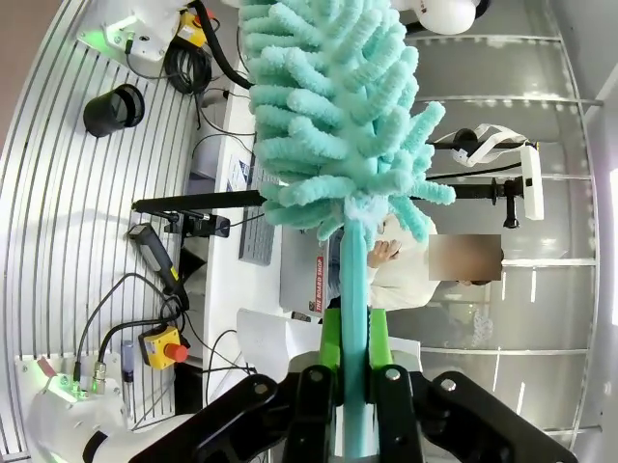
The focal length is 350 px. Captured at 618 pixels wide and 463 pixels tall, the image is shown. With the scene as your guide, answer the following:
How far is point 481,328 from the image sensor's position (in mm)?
2220

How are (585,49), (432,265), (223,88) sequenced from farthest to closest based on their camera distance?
(585,49), (432,265), (223,88)

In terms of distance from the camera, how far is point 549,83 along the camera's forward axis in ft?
6.616

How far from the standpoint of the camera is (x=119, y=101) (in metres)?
0.543

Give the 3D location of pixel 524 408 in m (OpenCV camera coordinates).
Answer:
(1.568, 1.260, 2.004)

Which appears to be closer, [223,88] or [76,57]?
[76,57]

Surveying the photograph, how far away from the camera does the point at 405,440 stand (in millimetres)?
78

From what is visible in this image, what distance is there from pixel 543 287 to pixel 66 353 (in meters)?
2.589

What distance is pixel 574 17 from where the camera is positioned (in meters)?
1.867

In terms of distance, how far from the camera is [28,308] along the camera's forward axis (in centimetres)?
44.6

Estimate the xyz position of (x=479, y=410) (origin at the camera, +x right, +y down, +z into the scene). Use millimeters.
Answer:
(49, 51, 85)

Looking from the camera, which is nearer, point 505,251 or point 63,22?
point 63,22

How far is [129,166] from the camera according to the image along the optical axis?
0.665m

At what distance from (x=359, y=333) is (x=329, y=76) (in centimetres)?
9.9

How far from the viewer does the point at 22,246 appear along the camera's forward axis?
44.2 cm

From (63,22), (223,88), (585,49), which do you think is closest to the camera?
(63,22)

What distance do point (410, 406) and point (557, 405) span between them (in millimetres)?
2799

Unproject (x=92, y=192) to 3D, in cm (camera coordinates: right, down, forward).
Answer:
(-42.0, -8.5, 58.1)

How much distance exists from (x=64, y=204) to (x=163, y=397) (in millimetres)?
503

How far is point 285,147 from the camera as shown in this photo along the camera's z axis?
12.5 cm

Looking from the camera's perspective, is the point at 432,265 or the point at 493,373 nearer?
the point at 432,265

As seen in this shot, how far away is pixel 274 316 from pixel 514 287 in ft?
6.999

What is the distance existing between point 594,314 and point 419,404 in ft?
8.710
